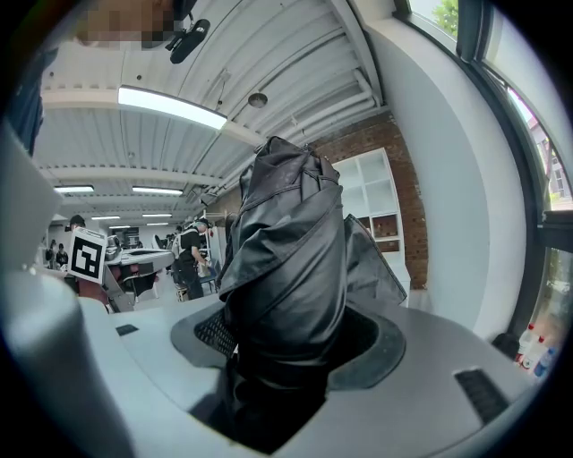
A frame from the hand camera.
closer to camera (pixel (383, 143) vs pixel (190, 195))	pixel (383, 143)
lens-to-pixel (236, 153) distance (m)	2.48
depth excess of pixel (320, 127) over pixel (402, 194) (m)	0.29
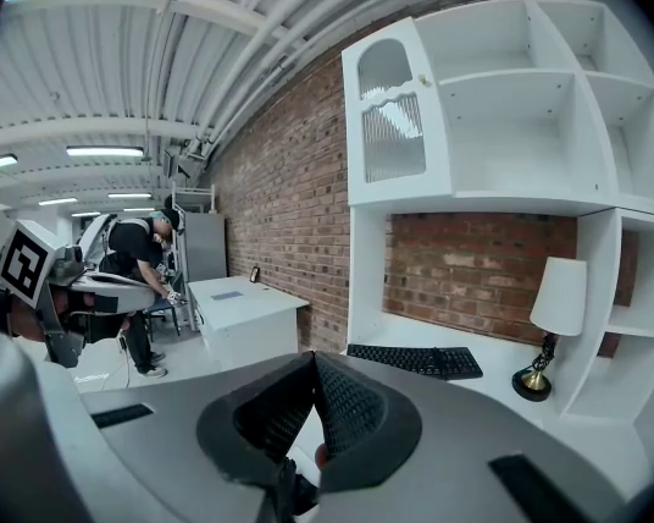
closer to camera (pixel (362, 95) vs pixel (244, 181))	pixel (362, 95)
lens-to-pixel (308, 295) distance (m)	1.24
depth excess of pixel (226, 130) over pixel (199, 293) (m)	0.44
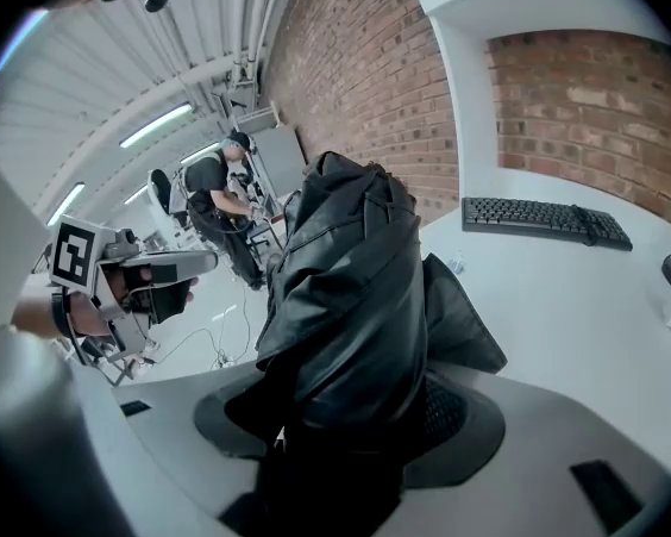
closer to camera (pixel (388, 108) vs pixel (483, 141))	pixel (483, 141)
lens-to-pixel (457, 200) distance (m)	0.70
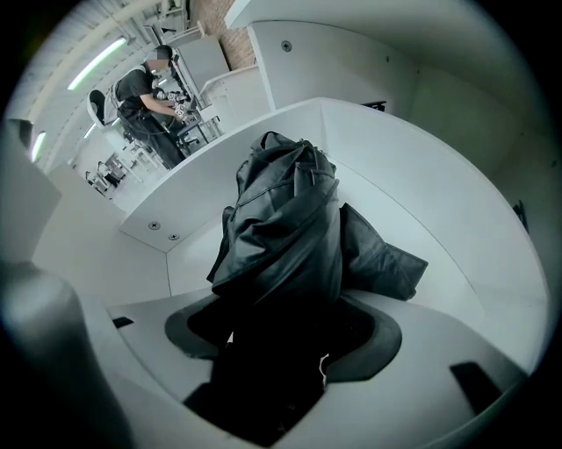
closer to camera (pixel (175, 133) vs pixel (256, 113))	pixel (256, 113)
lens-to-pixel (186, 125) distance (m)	1.48
